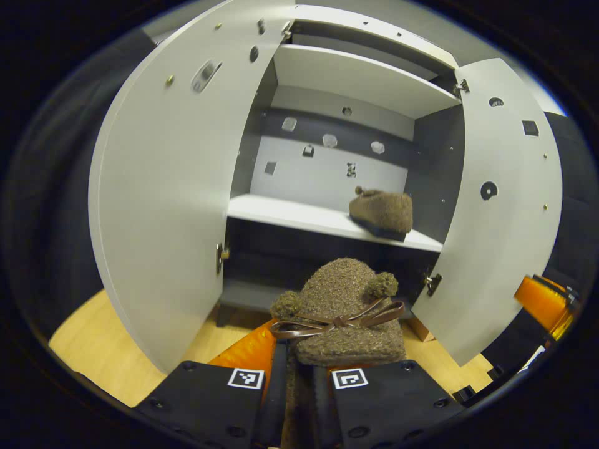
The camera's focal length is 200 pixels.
If you stretched a string from the shoe cabinet seen at column 337, row 143 straight to the point at column 389, row 158, how long would it be? A rough figure will do.
Answer: 19 cm.
If you stretched a string from the point at column 298, row 159 straight to the point at column 372, row 341, how long would it be? A rough figure will do.
Answer: 59 cm.
If you stretched a string from the point at column 327, row 144 straight to the point at column 327, row 189, how long would it be? A rough figure will do.
Answer: 17 cm.
If you stretched a string from the point at column 389, row 115 straight to the point at column 374, row 148, how long would it be? A rough figure will do.
Answer: 16 cm.
Estimate depth: the shoe cabinet seen at column 337, row 143. A rough figure will do.
Answer: 58 cm.
camera to the point at column 389, row 158 distance pls
A rough figure will do.
Answer: 60 cm.
What depth does the camera see the point at column 327, row 144 at? A rough figure will do.
Answer: 58 cm.
Looking at this photo, is the point at column 372, row 341 or the point at column 327, row 189 farther from where the picture was taken?
Answer: The point at column 327, row 189.
